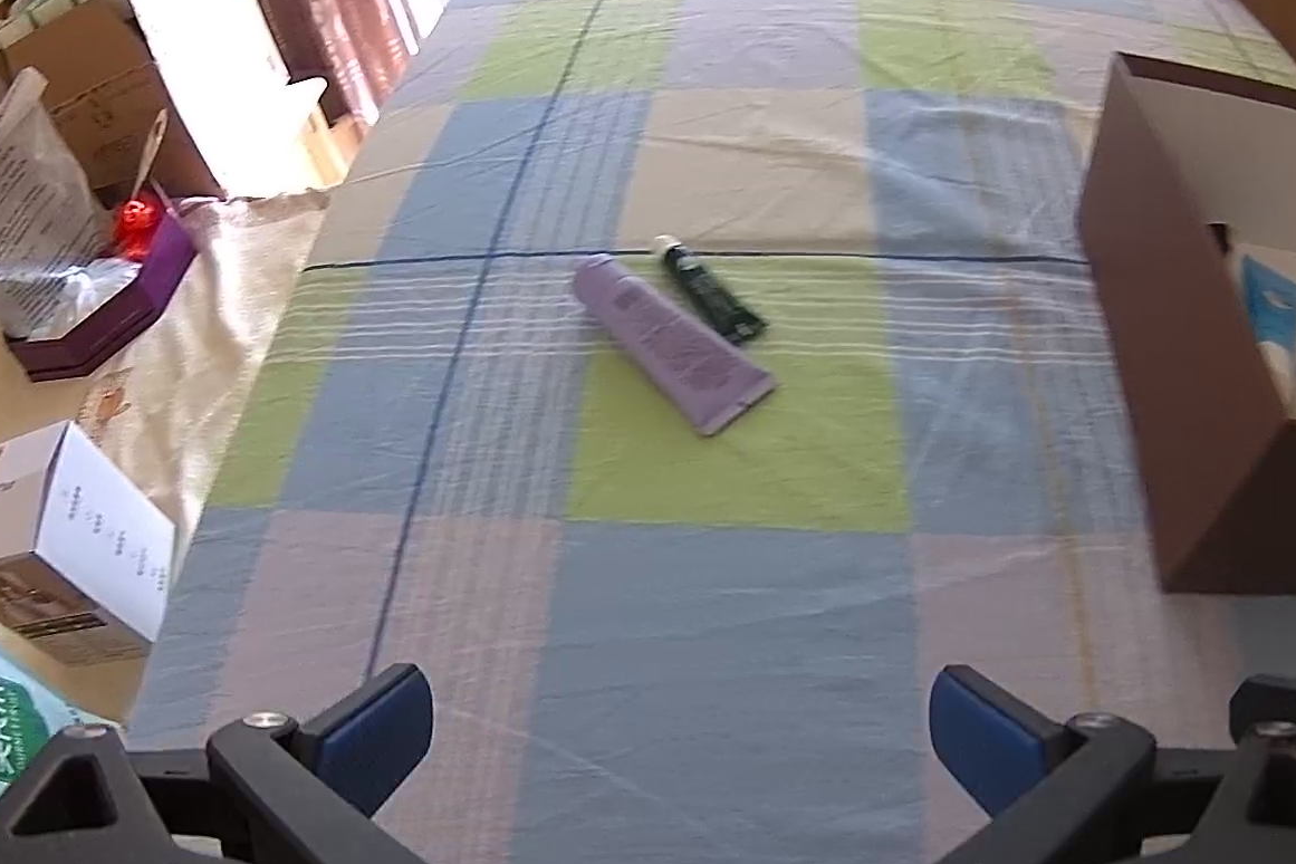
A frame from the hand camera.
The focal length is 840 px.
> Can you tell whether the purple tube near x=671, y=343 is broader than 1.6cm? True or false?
True.
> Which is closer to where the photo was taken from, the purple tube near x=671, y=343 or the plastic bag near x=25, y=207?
The purple tube.
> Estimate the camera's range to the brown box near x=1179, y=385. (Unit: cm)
29.9cm.
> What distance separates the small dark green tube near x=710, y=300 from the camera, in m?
0.415m.
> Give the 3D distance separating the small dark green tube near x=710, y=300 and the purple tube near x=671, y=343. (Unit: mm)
42mm.
